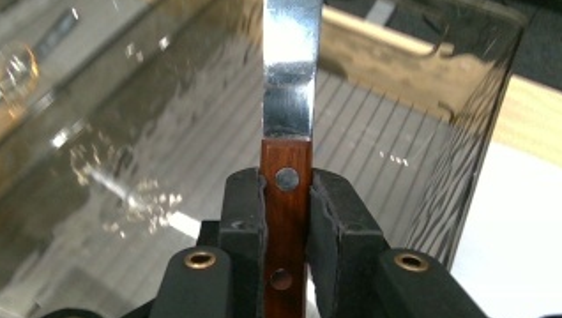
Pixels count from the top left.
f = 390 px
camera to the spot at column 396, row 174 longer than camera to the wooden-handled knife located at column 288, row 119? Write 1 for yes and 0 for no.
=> 1
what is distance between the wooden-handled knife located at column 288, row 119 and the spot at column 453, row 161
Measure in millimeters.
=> about 143 mm
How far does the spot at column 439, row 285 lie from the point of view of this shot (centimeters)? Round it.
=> about 6 cm
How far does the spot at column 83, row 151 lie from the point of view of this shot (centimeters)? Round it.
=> about 19 cm
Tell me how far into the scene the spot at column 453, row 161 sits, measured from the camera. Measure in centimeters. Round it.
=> about 21 cm
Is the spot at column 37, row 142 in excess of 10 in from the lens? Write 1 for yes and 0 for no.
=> 0
